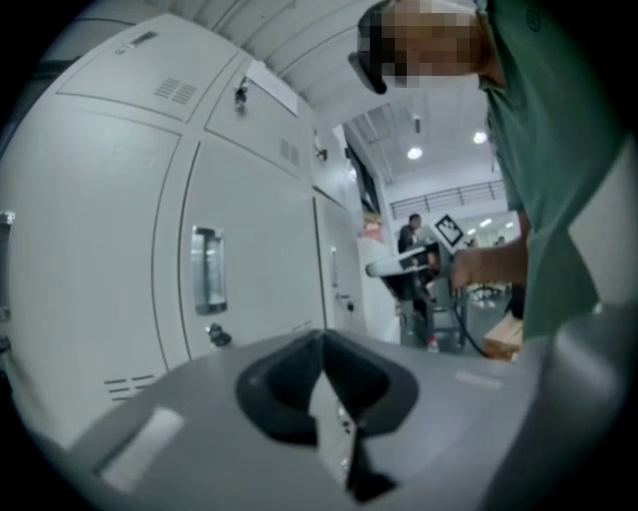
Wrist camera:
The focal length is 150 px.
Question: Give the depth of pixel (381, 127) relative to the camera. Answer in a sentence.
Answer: The camera sees pixel (381, 127) at a depth of 339.5 cm.

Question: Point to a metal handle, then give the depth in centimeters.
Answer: (207, 269), 19.8 cm

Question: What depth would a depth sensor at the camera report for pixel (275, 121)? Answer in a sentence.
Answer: Looking through the camera, pixel (275, 121) is about 38.5 cm away.

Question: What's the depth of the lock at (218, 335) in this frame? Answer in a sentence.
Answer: The distance from the camera to the lock at (218, 335) is 18.7 cm.

